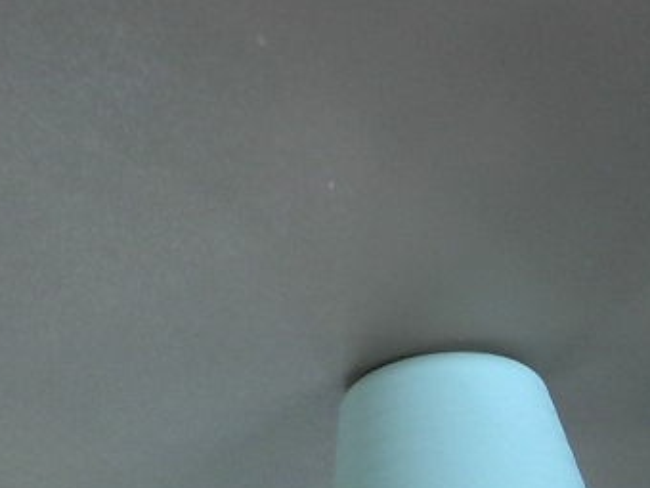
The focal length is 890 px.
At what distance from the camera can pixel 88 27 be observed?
0.137m

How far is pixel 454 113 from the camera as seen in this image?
0.157 meters

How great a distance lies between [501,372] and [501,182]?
72 millimetres

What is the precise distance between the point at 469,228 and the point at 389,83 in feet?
0.158

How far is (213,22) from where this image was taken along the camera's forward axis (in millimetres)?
137

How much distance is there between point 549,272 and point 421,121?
2.44 inches

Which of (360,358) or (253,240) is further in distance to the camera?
(360,358)

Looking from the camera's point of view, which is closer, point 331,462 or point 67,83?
point 67,83

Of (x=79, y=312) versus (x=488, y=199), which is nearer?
(x=488, y=199)

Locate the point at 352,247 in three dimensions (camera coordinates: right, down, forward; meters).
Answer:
(0.006, 0.001, 0.191)

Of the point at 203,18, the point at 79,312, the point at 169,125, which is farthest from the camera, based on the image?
the point at 79,312

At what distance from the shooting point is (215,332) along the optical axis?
21.9 cm

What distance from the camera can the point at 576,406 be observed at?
264mm

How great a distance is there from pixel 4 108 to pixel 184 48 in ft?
0.114

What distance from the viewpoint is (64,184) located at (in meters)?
0.169

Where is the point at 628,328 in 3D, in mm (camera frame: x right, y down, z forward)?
(76, 21, 226)

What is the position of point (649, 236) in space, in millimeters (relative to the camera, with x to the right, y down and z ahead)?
(69, -2, 192)

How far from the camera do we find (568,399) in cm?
26.0

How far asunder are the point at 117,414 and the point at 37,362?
0.036 m

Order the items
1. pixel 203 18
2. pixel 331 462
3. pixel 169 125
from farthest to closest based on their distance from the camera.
pixel 331 462 → pixel 169 125 → pixel 203 18

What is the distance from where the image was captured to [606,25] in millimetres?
141

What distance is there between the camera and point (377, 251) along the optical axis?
0.193 metres

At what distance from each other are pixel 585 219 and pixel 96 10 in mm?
108
